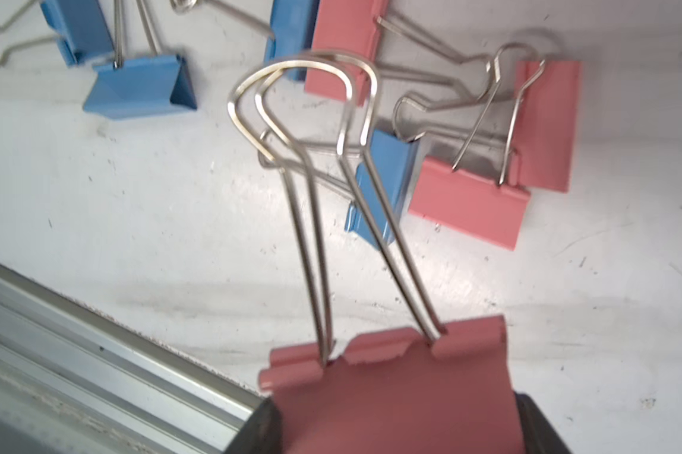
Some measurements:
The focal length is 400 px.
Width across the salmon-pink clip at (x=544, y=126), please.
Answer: Something like 22 millimetres.
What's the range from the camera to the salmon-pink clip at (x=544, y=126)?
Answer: It's 160 millimetres away.
